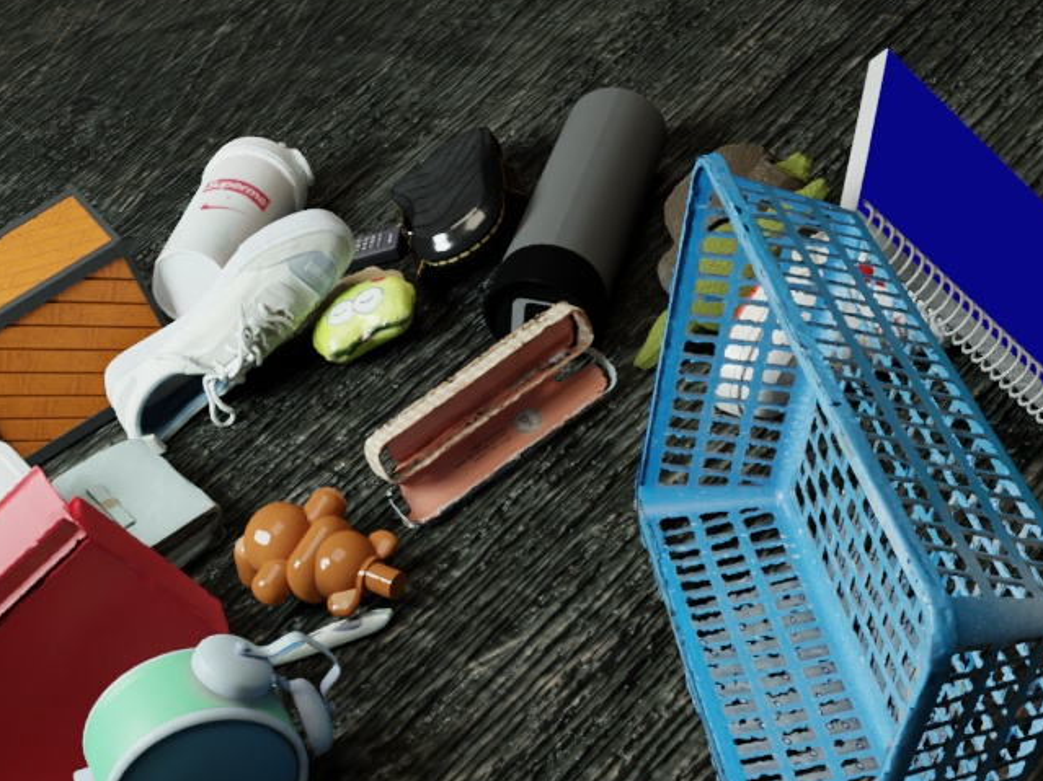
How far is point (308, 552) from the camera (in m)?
0.97
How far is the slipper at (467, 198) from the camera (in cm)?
121.1
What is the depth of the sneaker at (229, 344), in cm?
118.0
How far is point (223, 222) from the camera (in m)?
1.25
